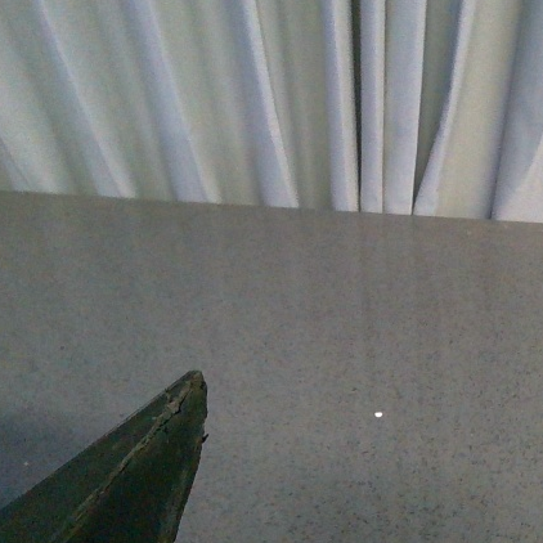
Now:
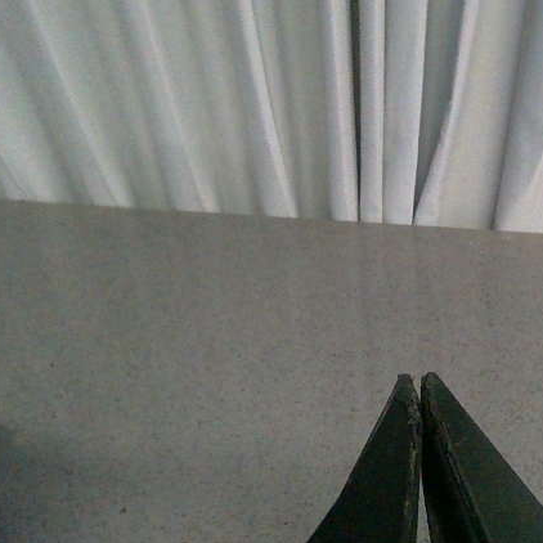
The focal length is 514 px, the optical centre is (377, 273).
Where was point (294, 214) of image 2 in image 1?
[295, 204]
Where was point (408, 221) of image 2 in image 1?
[408, 212]
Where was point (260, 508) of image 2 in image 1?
[266, 480]
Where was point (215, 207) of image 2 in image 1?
[218, 198]
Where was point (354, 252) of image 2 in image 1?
[355, 241]
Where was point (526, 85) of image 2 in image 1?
[523, 77]
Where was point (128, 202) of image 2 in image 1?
[131, 193]
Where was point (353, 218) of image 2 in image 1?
[353, 208]
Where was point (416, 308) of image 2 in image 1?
[415, 293]
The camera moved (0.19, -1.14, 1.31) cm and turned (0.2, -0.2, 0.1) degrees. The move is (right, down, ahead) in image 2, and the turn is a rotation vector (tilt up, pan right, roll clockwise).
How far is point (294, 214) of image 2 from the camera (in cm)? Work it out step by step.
Match in image 1: (295, 204)
Lens distortion: small
With the camera's turn undone = (295, 204) rotated by (-0.2, 0.2, -0.1) degrees = (297, 206)
Shift in y = 206 - 214 = -8 px, too small to triangulate
Depth ≈ 69.8 cm
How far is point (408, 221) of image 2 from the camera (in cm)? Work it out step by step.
Match in image 1: (408, 212)
Lens distortion: small
With the camera's turn undone = (408, 212) rotated by (-0.2, 0.2, -0.1) degrees = (410, 214)
Shift in y = 214 - 221 = -7 px, too small to triangulate
Depth ≈ 65.8 cm
